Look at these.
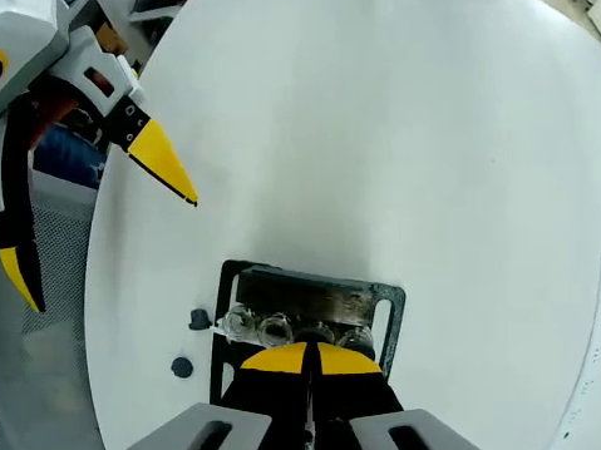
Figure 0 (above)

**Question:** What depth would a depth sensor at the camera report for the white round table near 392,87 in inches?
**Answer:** ~8.0 inches

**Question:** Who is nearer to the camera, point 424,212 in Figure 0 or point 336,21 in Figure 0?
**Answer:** point 424,212 in Figure 0

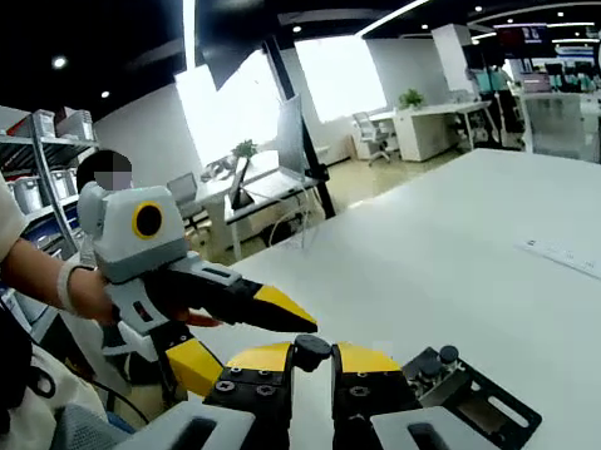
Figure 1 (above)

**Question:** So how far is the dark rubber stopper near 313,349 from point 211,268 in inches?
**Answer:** ~4.8 inches

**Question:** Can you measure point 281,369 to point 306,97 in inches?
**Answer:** ~198.6 inches

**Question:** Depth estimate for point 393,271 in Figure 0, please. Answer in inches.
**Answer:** ~7.3 inches

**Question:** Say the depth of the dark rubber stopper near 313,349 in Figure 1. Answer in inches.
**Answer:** ~4.5 inches

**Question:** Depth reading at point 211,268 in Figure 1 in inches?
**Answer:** ~8.2 inches

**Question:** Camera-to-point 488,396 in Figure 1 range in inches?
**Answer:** ~6.8 inches

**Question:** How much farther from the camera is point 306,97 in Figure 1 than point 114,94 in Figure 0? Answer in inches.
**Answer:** 173.6 inches

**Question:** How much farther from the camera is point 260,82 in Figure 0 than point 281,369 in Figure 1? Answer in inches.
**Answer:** 5.6 inches

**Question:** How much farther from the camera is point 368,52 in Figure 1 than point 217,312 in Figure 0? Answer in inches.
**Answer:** 170.9 inches

